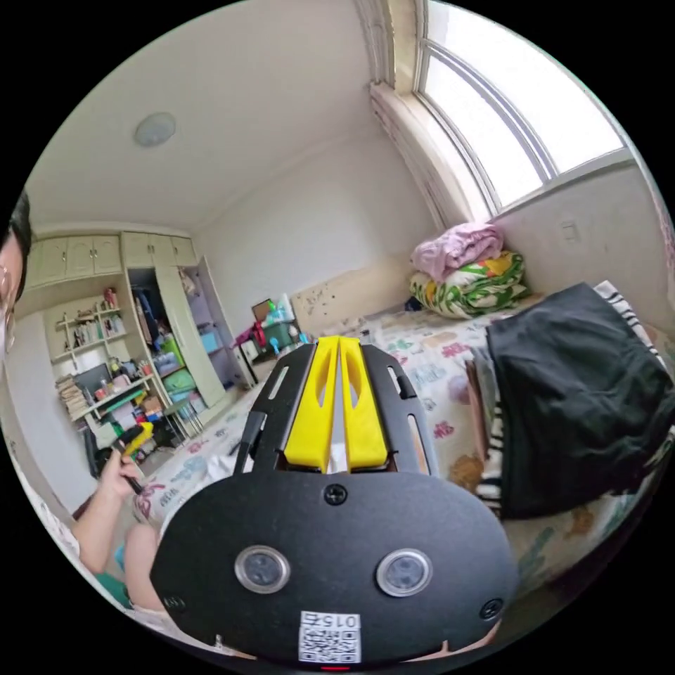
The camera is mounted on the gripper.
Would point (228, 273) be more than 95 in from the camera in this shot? yes
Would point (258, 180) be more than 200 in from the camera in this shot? no
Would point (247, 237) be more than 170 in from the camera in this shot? no
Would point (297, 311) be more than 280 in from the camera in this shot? no
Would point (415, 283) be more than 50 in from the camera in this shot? yes
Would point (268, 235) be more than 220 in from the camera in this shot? no
